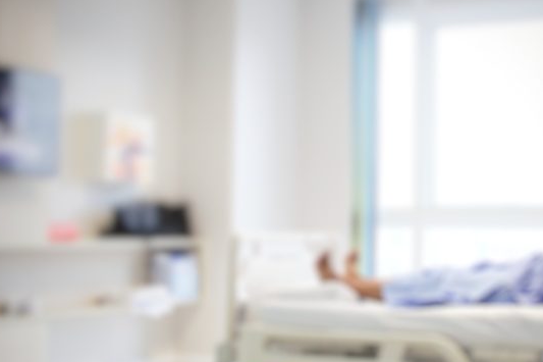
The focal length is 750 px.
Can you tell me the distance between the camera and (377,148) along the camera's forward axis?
216 inches

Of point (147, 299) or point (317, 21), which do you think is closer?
point (147, 299)

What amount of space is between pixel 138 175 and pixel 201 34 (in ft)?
4.11

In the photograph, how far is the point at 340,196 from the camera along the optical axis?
17.9 ft

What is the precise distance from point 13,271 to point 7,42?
46.5 inches

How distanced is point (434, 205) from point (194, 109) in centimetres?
182

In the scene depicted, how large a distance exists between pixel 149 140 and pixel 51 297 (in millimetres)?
1083

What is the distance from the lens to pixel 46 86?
4.00 meters

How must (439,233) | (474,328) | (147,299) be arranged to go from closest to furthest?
(474,328) < (147,299) < (439,233)

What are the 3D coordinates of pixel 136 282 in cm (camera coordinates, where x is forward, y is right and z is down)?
(486, -86, 66)

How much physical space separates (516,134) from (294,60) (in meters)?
1.73

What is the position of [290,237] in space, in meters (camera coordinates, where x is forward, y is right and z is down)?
(3.34, 0.09, 0.25)

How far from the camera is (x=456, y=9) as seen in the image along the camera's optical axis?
538 centimetres

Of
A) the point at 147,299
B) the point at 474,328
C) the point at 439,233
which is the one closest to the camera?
the point at 474,328

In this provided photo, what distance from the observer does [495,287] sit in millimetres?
2688

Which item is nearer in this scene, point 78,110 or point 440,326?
point 440,326

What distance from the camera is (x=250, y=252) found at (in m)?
3.32

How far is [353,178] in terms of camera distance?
547 centimetres

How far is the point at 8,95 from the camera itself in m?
3.81

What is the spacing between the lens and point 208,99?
17.0 ft

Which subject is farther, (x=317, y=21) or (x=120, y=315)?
(x=317, y=21)

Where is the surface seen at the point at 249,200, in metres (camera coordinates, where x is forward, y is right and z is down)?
(5.16, -0.15, 0.13)

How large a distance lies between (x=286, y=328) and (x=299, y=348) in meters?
0.14
